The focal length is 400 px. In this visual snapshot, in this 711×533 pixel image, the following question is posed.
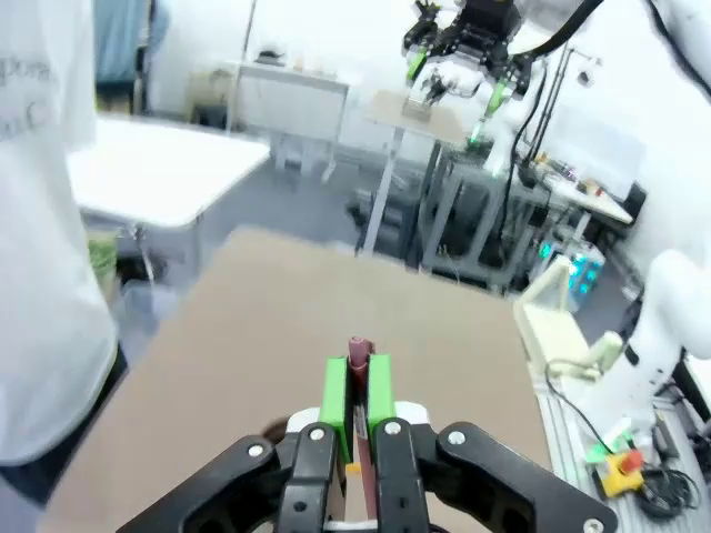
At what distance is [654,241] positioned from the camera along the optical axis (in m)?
3.126

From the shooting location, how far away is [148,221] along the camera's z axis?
2.521ft

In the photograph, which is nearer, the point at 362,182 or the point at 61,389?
the point at 61,389

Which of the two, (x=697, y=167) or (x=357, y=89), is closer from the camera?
(x=697, y=167)

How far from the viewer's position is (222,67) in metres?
3.794

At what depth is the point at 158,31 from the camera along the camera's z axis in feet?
6.007

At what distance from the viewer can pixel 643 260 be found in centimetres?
326.3

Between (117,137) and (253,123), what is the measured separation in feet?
10.910

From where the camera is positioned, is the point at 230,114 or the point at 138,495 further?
the point at 230,114

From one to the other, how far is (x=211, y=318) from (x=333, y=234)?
2.273 meters

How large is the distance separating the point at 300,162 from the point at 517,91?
3.364 m

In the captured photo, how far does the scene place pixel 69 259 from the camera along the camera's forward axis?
0.460m

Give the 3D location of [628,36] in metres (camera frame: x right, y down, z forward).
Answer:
(2.844, -2.504, 3.000)

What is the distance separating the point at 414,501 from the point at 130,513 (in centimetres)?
40.2

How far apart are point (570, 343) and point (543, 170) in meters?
1.857

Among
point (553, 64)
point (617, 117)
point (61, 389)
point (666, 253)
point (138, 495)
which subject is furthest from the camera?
point (617, 117)

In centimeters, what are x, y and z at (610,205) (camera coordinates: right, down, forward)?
(165.8, -44.9, 225.7)

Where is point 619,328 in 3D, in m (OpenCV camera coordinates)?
(2.071, 0.424, 2.705)

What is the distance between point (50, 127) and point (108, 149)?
2.634ft

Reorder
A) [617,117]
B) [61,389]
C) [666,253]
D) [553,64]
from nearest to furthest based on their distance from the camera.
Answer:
[61,389] < [666,253] < [553,64] < [617,117]

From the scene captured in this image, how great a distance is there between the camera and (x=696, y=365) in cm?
81.9

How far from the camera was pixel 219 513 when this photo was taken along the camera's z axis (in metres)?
0.085

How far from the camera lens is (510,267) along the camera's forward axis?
2545mm
